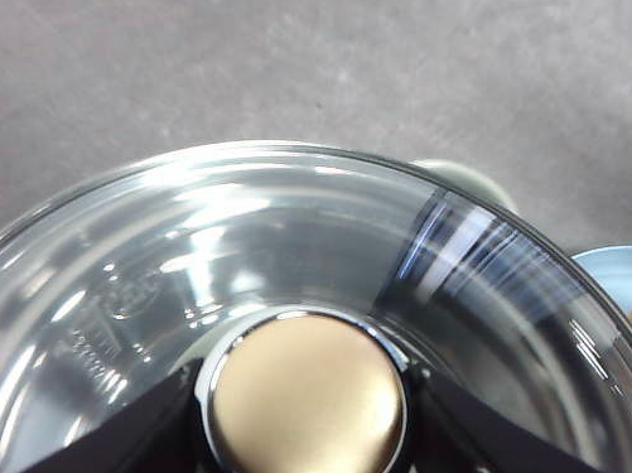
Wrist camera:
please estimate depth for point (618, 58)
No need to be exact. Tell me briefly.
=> Point (618, 58) is at a depth of 53cm.
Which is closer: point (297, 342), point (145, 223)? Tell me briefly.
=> Measured from the camera, the closer of point (297, 342) and point (145, 223) is point (297, 342).
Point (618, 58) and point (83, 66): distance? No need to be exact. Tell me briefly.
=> The distance from point (618, 58) to point (83, 66) is 47cm.
